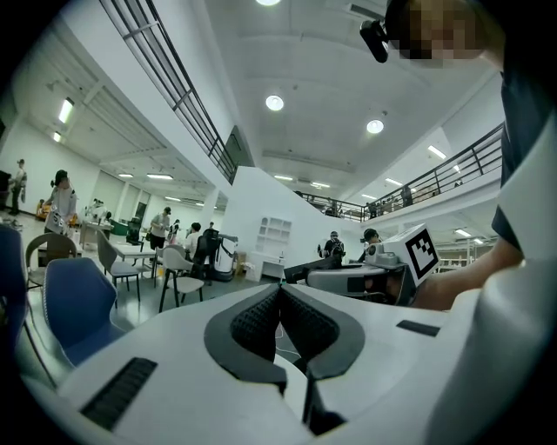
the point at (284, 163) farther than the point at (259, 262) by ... 378 cm
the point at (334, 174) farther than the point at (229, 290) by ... 507 cm
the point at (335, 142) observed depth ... 542 cm
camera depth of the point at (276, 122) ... 505 cm
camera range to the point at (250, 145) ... 581 cm
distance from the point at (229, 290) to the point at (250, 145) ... 617 cm
